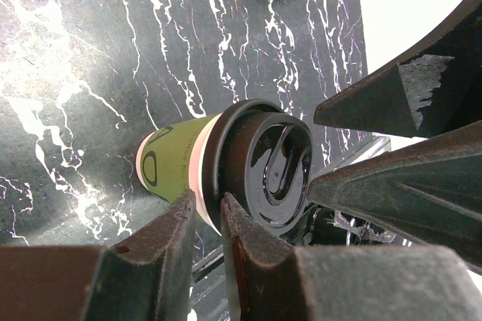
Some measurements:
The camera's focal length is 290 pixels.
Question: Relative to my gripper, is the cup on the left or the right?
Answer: Right.

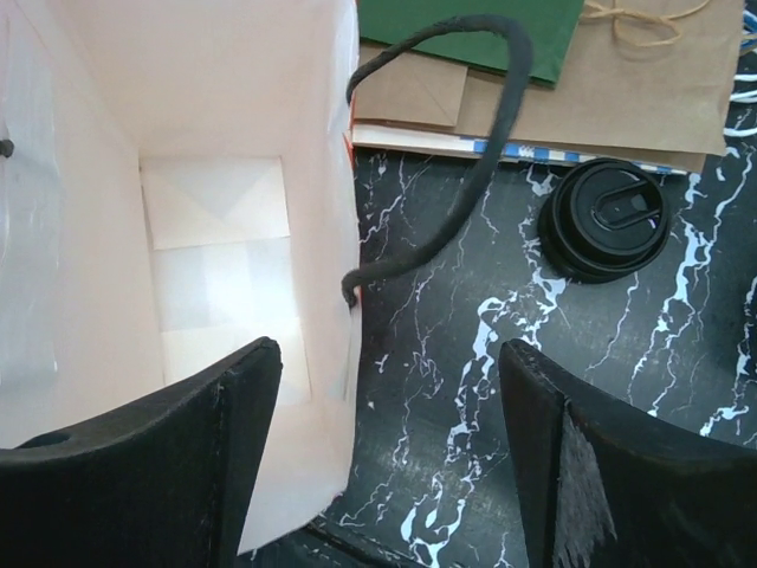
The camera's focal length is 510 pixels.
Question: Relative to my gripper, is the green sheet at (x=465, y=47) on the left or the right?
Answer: Right.

